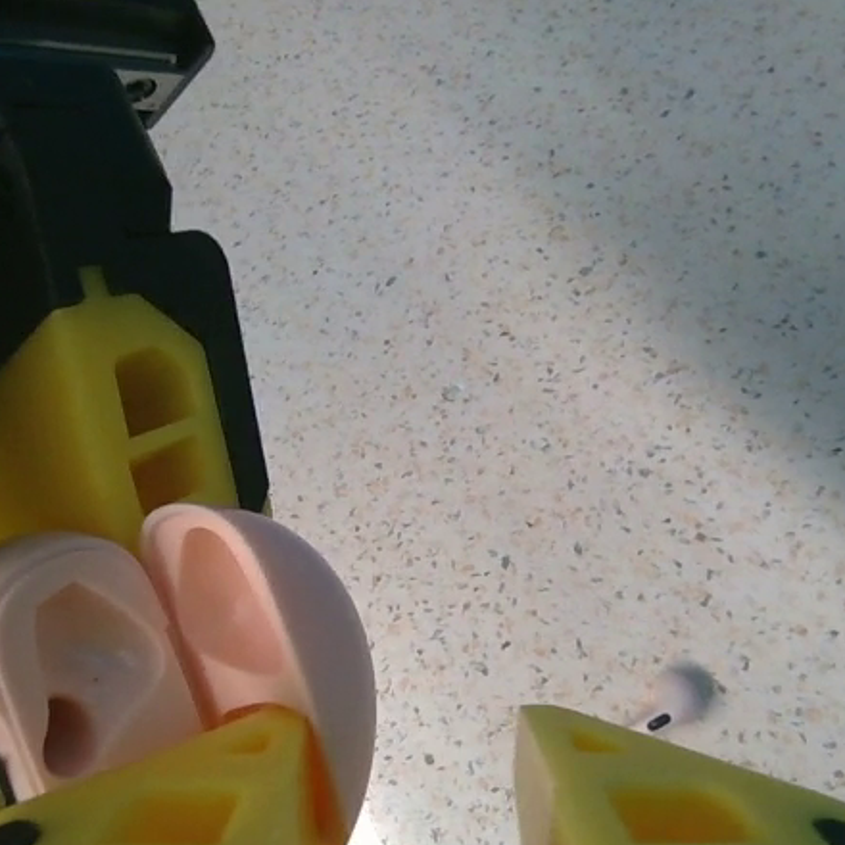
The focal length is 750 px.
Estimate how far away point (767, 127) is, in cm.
28.2
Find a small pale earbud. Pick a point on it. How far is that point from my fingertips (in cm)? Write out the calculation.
Where the fingertips would meet: pixel (419, 742), depth: about 9.3 cm
Small pale earbud: pixel (684, 690), depth: about 22.7 cm
Forward = object depth - fingertip depth = 22.7 - 9.3 = 13.4 cm
Right of the fingertips: about 8.3 cm
Down from the fingertips: about 3.5 cm
Distance = sqrt(forward^2 + right^2 + down^2) = sqrt(13.4^2 + 8.3^2 + 3.5^2) = 16.1 cm
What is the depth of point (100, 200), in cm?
8.4
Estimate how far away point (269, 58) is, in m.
0.409
